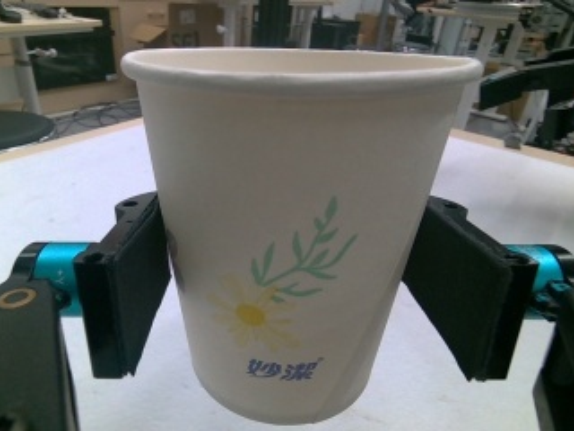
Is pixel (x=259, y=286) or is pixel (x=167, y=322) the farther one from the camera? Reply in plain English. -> Seen from the camera, of pixel (x=259, y=286) and pixel (x=167, y=322) the further one is pixel (x=167, y=322).
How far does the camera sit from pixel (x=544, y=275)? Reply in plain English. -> Pixel (x=544, y=275) lies at roughly 7.6 cm from the camera.
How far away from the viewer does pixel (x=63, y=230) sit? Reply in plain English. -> The distance between the lens and pixel (x=63, y=230) is 27.3 cm.
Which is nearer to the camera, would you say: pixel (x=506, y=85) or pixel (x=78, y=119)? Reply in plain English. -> Comparing pixel (x=506, y=85) and pixel (x=78, y=119), the smaller distance from the camera belongs to pixel (x=506, y=85).
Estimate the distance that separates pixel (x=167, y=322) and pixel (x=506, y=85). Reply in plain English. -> The segment joining pixel (x=167, y=322) and pixel (x=506, y=85) has a length of 33.8 cm.
